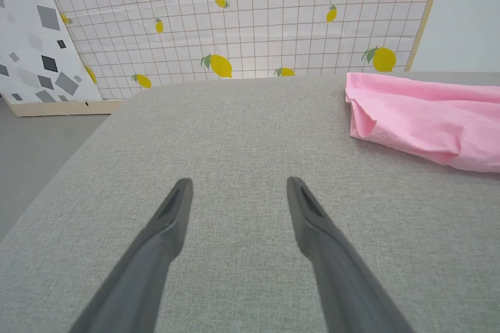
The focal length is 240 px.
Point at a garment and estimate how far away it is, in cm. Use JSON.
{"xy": [472, 127], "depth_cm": 20.9}
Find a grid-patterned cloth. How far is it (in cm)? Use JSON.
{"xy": [268, 35], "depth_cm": 82.7}
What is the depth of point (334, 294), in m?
0.062
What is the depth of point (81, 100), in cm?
111.3
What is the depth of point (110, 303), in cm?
5.4
